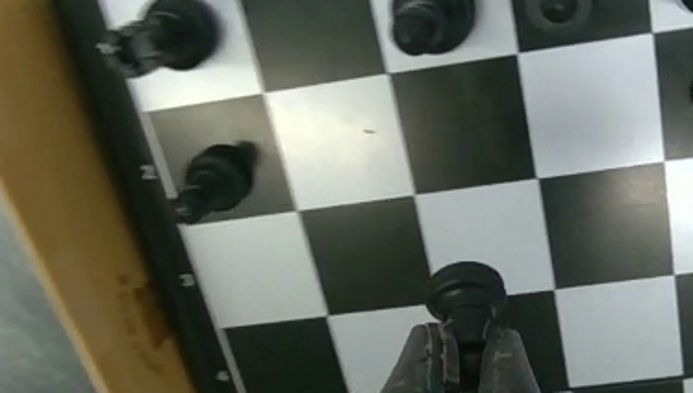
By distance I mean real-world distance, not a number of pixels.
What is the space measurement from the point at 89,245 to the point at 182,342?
42mm

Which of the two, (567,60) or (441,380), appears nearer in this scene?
(441,380)

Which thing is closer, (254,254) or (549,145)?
(549,145)

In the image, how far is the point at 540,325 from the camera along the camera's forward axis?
212 mm

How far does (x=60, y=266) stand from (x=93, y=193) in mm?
24

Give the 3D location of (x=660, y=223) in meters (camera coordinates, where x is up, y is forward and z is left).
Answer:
(-0.007, 0.194, -0.079)

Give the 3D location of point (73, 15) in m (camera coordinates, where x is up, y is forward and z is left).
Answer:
(0.043, 0.211, 0.064)

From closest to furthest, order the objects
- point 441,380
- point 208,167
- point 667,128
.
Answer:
point 441,380 → point 667,128 → point 208,167

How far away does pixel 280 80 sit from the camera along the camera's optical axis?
0.204 m

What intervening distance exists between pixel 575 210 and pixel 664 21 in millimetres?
51

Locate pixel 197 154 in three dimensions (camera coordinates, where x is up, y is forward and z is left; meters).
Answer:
(0.010, 0.215, 0.036)

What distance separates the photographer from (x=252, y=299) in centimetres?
23.0

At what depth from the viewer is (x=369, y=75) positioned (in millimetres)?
198

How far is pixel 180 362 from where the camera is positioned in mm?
242

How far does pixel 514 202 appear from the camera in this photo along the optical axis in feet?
0.661

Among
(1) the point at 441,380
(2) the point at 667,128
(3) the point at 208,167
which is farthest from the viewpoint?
(3) the point at 208,167

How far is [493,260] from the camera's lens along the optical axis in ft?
0.685

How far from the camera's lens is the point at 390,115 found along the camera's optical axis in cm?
20.1

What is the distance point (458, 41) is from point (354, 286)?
74 mm

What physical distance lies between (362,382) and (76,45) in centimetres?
11.5

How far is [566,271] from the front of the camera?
20.5 cm

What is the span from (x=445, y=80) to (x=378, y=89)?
0.016 m

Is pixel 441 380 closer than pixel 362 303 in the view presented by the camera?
Yes
